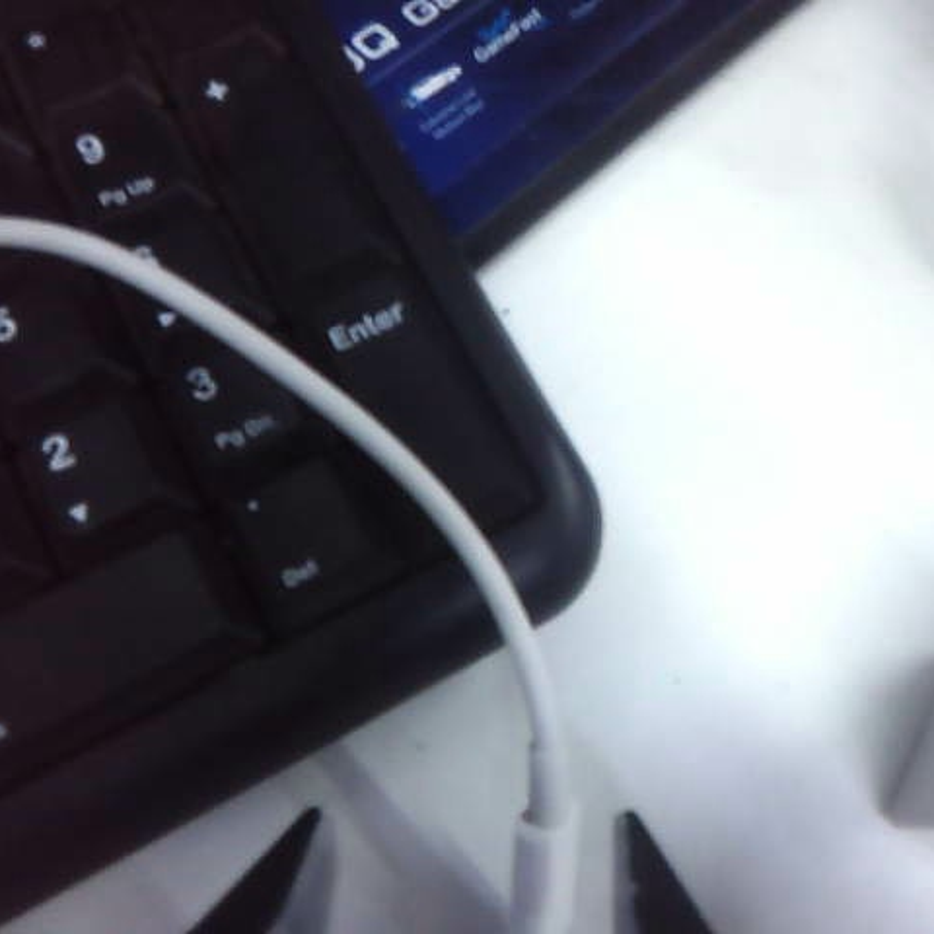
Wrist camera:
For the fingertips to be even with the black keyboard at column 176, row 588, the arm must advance 0.020 metres.
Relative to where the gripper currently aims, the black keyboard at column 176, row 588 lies 0.036 metres left and 0.016 metres up.
